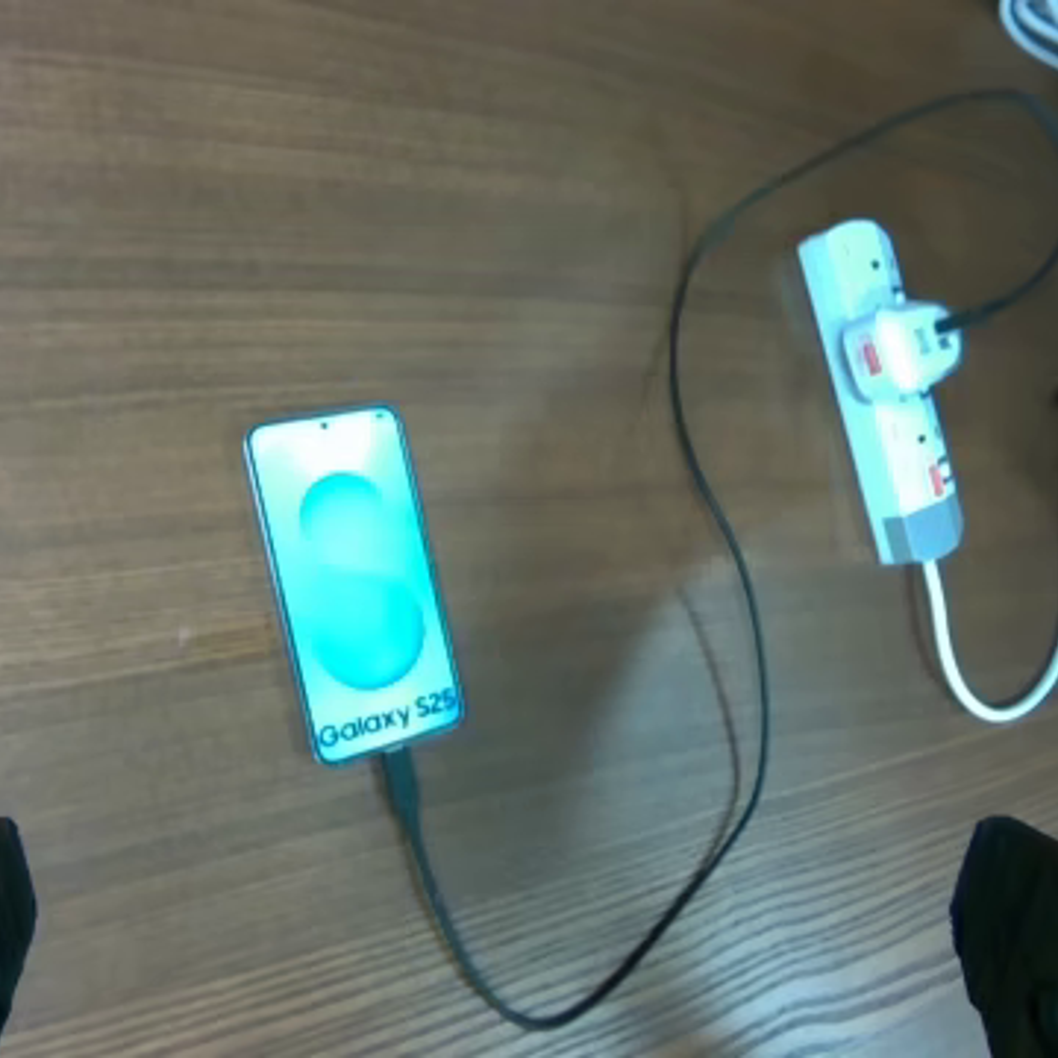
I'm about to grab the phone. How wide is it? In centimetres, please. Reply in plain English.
About 7.0 cm, judging by the image.
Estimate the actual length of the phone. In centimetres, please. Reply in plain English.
About 14.8 cm.
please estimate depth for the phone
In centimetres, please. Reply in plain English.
It's roughly 41.3 cm from the lens.
